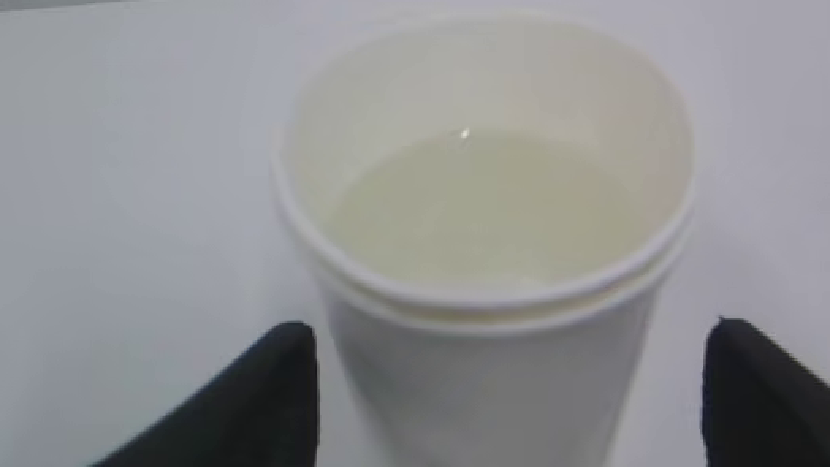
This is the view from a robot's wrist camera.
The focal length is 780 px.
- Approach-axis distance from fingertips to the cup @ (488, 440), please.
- Roughly 1.4 inches.
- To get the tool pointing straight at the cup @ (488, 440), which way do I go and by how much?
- Left 0.2 inches, down 1.6 inches.
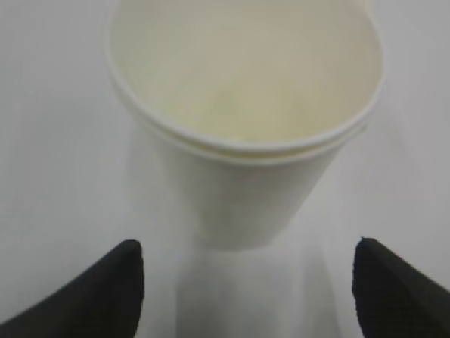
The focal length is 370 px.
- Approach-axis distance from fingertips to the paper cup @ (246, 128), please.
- Roughly 2.6 inches.
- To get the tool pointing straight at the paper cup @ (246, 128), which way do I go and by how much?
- Left 0.0 inches, up 1.1 inches.
